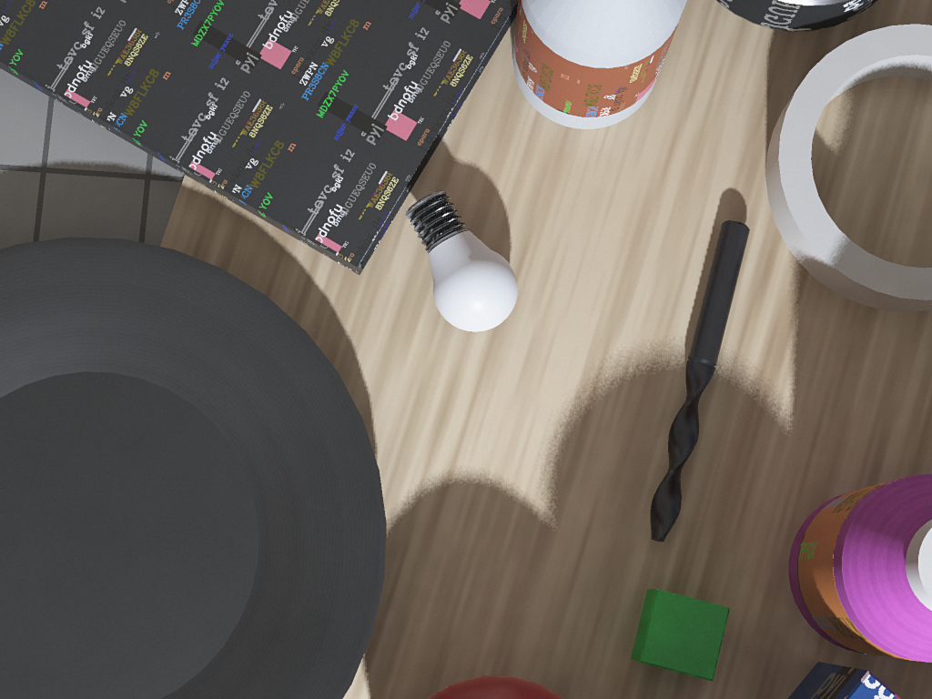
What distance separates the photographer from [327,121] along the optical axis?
57.7cm

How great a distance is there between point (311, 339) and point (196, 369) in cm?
4.4

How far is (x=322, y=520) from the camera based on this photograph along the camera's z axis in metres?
0.56

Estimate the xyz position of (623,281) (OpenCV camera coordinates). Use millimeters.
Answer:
(56, -24, 586)

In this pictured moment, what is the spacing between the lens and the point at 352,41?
22.91 inches

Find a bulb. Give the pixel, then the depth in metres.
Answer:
[462, 268], 0.557 metres

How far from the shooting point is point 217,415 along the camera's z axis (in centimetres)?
57.2

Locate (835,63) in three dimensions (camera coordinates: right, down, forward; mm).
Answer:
(129, -100, 573)

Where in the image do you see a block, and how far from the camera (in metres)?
(680, 633), 0.540 metres

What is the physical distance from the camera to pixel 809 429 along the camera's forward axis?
57.8cm

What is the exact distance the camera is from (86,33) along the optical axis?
0.58m

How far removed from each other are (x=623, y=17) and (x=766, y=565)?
19.8 cm

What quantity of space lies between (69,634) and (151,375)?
3.67 inches

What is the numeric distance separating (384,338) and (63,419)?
0.379 ft

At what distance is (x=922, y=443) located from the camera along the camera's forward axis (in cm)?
57.8

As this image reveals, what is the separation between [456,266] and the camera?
0.56 meters
